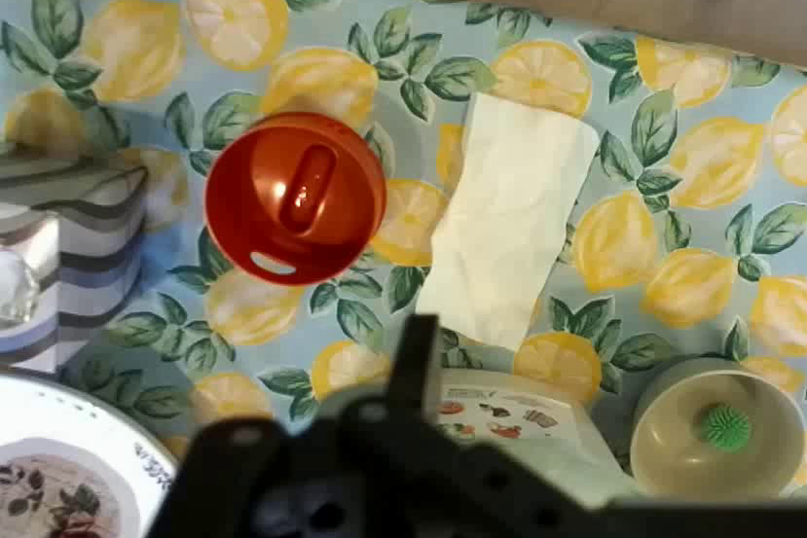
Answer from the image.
What does the white napkin near <500, 233> measure lengthwise? Answer in a sentence.

The real-world length of the white napkin near <500, 233> comes to approximately 0.195 m.

Edge to edge, how wide is the white napkin near <500, 233>? Answer in a sentence.

The true width of the white napkin near <500, 233> is 0.097 m.

Exceeds 0.06 m in width: the red lid near <297, 185>? (yes/no)

yes

